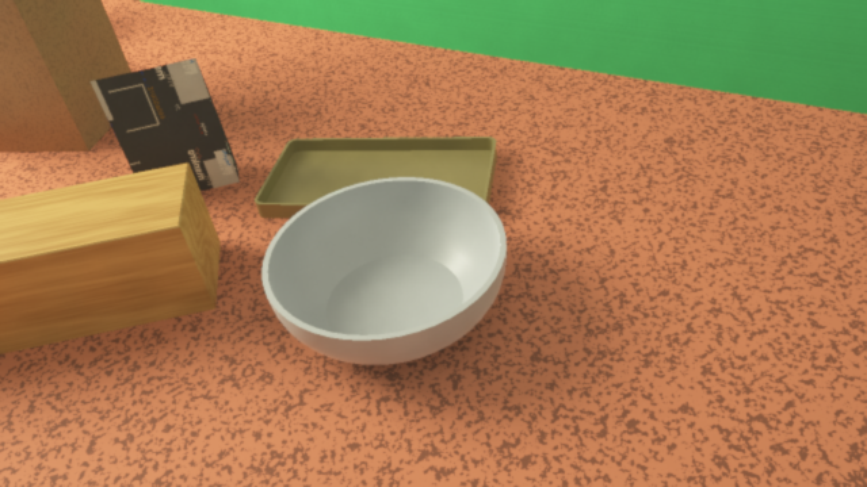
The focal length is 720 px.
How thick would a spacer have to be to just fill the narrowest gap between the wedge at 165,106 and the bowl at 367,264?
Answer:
about 96mm
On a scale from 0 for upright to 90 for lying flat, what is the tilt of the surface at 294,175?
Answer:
about 90 deg
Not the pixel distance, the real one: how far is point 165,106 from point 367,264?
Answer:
about 142mm
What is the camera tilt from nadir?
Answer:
about 50 deg
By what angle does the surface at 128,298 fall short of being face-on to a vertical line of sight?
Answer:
about 90 deg
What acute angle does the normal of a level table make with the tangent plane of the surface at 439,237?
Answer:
about 46 deg
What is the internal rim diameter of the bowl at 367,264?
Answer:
about 99mm
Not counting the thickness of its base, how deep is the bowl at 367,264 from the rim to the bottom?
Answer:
about 32mm
